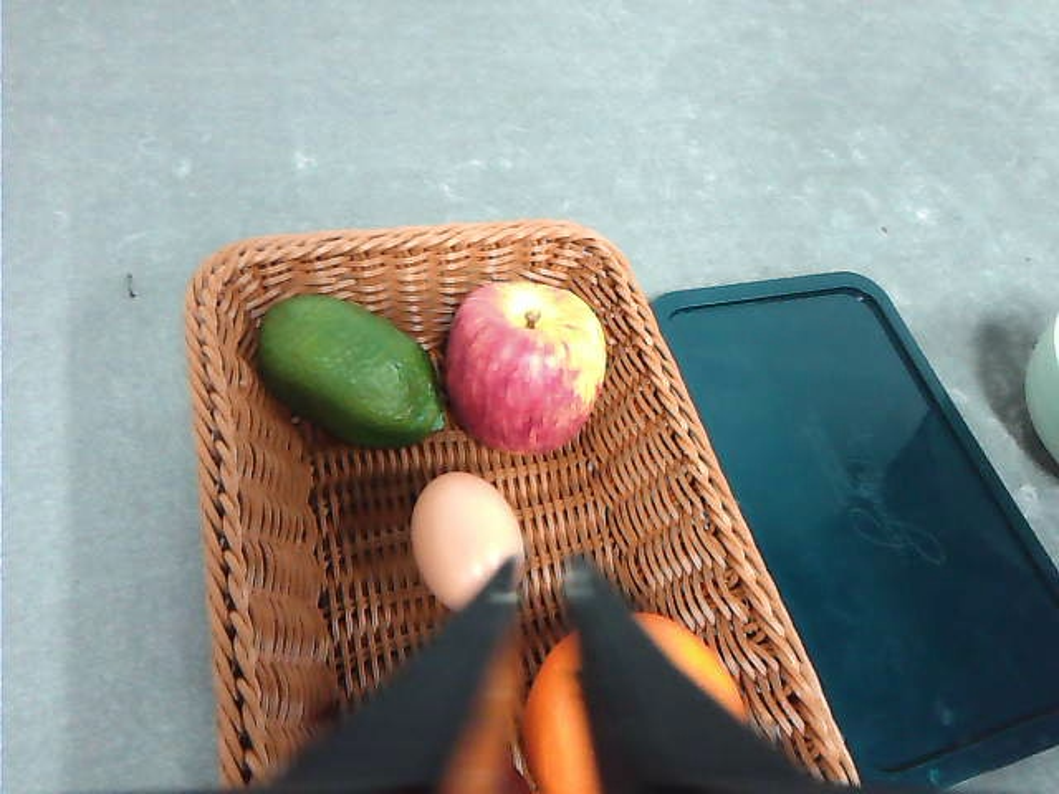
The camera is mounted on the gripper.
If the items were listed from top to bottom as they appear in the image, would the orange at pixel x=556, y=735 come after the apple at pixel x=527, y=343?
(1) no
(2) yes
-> 2
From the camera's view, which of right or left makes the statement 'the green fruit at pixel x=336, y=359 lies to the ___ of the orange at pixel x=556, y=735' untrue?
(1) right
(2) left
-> 1
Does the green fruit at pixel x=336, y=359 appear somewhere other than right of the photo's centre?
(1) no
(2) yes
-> 2
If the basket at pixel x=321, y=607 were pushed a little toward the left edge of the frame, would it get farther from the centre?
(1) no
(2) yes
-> 2
